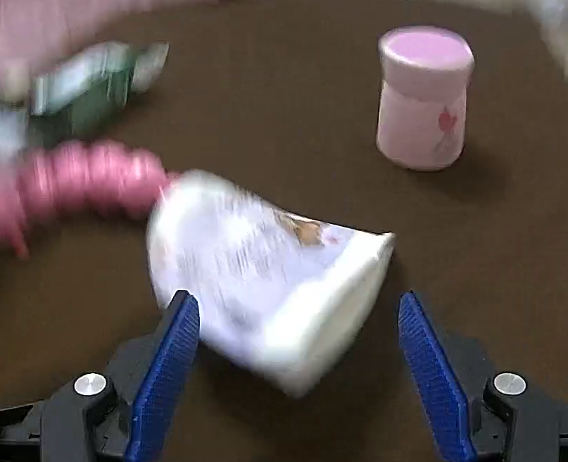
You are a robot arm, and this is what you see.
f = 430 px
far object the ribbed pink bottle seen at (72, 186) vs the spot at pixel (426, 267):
ribbed pink bottle seen at (72, 186)
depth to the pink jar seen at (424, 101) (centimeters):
21.4
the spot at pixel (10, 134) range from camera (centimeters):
24.0
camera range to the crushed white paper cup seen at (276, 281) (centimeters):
14.4
